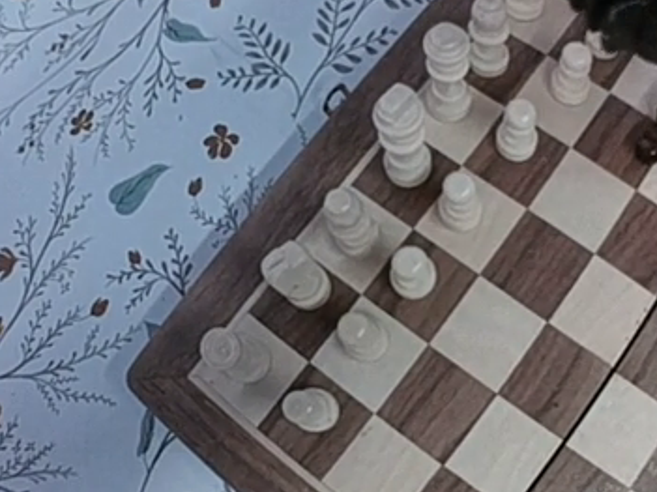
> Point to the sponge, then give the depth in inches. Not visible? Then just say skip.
skip
> How far does the board near x=491, y=332 lie from the point of view of this shot, in inches? Not visible? Then just say skip.
Approximately 8.5 in.
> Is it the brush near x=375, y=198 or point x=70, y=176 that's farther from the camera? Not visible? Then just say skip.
skip
